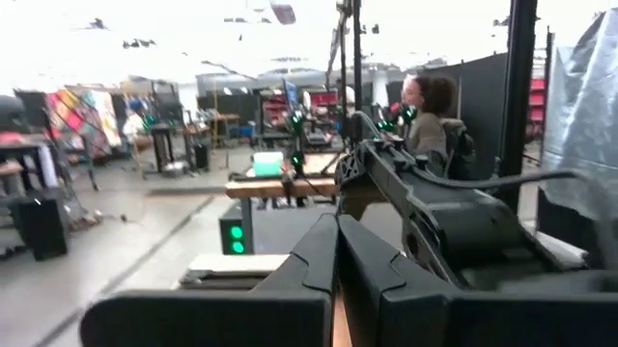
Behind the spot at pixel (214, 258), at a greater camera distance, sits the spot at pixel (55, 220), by 2.00 m.
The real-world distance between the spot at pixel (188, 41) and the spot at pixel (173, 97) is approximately 1.00 m.
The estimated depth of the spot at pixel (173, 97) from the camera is 5.54 m.
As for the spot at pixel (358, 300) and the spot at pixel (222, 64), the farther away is the spot at pixel (222, 64).
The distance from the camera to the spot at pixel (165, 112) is 5.60 m.
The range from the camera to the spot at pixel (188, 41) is 5.31 m.
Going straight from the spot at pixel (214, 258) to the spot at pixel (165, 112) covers 5.45 m.
